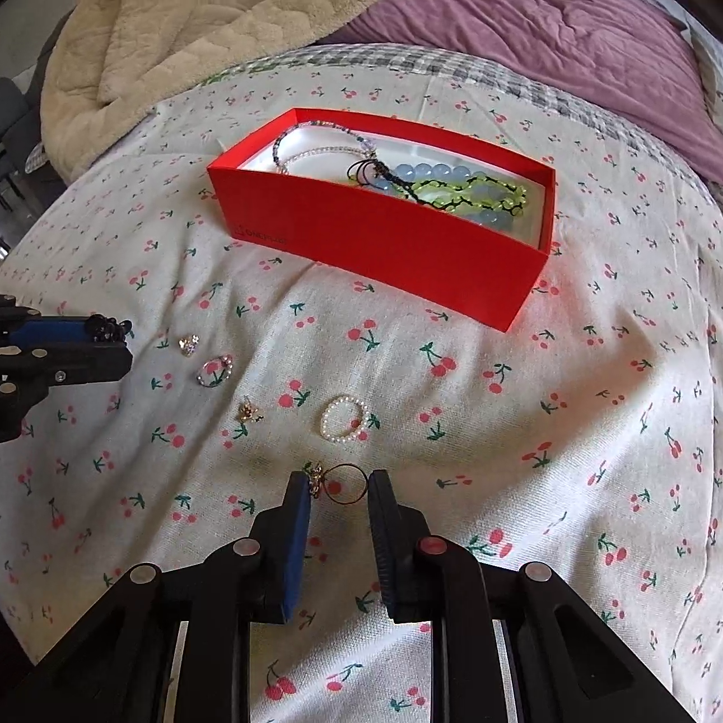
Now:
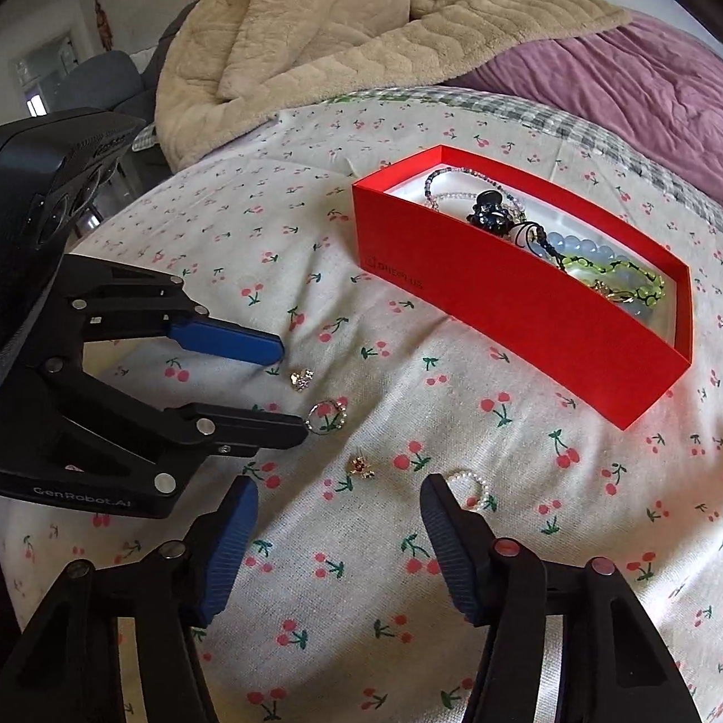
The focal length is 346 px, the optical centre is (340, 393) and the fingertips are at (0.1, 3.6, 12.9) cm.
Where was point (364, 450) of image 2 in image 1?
[250, 397]
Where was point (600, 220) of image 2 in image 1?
[456, 144]
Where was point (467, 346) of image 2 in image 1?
[331, 286]
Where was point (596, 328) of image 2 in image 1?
[453, 244]
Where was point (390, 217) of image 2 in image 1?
[244, 188]
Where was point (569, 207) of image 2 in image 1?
[422, 138]
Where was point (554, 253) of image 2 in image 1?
[401, 182]
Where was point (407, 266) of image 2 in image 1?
[269, 227]
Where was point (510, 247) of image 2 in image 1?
[352, 188]
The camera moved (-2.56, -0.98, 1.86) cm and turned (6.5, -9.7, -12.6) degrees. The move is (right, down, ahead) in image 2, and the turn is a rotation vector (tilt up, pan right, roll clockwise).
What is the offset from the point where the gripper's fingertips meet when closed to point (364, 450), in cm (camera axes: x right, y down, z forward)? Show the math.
Match in image 1: (250, 397)
Lens distortion: small
With the camera's turn undone = (250, 397) rotated by (-6.5, 9.7, 12.6) degrees = (307, 423)
Shift in x = 307 - 364 = -57 px
Pixels from centre = 307 - 340 = -33 px
Depth = (focal length * move right - pixels from centre * move ahead) / shift = (346 * (-2.56) - (-33) * 1.86) / (-57) = (-885.76 - (-61.38)) / (-57) = -824.38 / (-57) = 14.5 cm
Right of the camera = (x - centre x) * depth / focal length = (364 - 340) * 14.5 / 346 = 1.0 cm
Down from the camera = (y - centre y) * depth / focal length = (450 - 393) * 14.5 / 346 = 2.4 cm
Offset = (right, down, depth) - fingertips = (1.0, 2.4, 14.5) - (0.1, 3.6, 12.9) = (0.9, -1.2, 1.6) cm
If I closed now, would that point be between the fingertips? no
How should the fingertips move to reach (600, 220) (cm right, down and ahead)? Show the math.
Match in image 1: (456, 144)
Lens distortion: too large to triangulate
Depth: about 13.9 cm
Right of the camera: about 15.1 cm
Down from the camera: about -10.0 cm
Offset = (right, down, depth) - fingertips = (15.1, -10.0, 13.9) - (0.1, 3.6, 12.9) = (15.0, -13.6, 1.0) cm
If I closed now, would that point be between the fingertips? no
